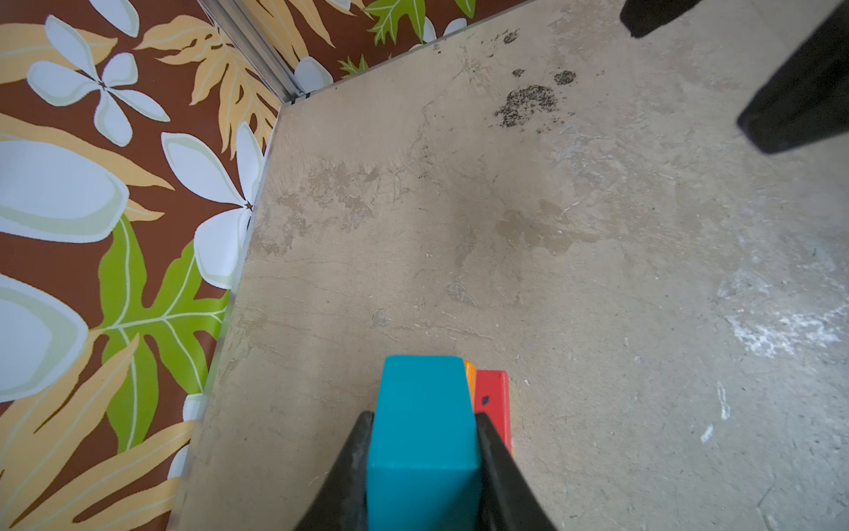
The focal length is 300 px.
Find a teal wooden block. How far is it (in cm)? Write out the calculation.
Location: (422, 474)
Opposite edges: (370, 443), (477, 443)
Apparent size = 477 − 370 = 107 px
Physical size ≈ 2.8 cm
Distance from the camera = focal length × physical size / apparent size = 300 × 2.8 / 107 = 7.9 cm
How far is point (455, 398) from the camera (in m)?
0.093
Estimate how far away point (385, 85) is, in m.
0.390
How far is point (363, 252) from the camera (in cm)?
29.0
